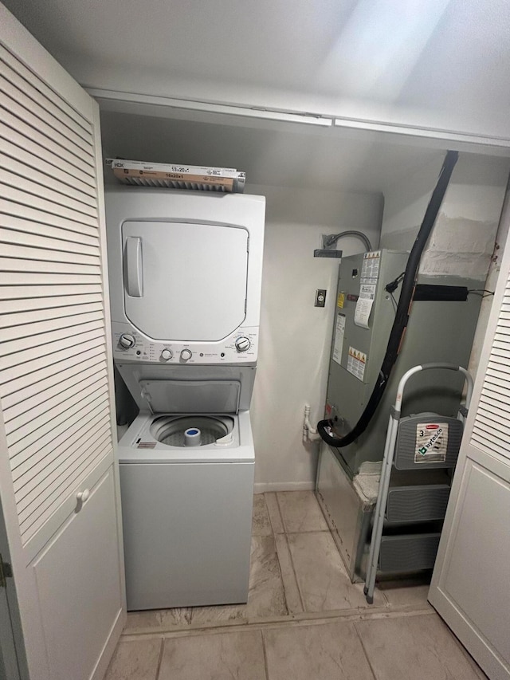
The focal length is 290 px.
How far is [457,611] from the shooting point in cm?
135

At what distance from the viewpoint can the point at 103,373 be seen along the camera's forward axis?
1095mm

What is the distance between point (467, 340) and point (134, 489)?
6.11 ft

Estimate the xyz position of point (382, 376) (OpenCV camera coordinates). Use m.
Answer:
(0.67, 0.19, 1.49)

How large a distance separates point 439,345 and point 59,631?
1.95 m

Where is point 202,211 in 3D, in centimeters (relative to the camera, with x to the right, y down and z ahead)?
(-24, -57, 127)

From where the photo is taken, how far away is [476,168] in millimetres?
1445

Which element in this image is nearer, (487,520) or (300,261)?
(487,520)

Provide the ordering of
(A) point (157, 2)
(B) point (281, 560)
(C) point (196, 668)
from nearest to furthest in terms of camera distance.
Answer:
(A) point (157, 2) < (C) point (196, 668) < (B) point (281, 560)

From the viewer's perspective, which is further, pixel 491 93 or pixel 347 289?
pixel 347 289

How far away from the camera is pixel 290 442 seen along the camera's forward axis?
89.7 inches

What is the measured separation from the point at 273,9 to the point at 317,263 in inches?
53.6

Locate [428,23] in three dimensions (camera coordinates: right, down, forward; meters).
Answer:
(0.47, -0.86, 0.77)

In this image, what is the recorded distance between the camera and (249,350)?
1399 millimetres

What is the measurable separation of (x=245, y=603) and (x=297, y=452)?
1.02 metres

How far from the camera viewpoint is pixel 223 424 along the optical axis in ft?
5.45

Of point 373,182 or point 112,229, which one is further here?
point 373,182

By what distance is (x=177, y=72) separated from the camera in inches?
39.9

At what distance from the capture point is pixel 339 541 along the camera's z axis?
1851mm

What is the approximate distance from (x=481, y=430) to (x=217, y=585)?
4.80 feet

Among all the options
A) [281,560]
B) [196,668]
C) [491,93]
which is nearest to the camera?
[491,93]

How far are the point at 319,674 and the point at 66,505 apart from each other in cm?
133

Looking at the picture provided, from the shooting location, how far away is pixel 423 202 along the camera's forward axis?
155 cm
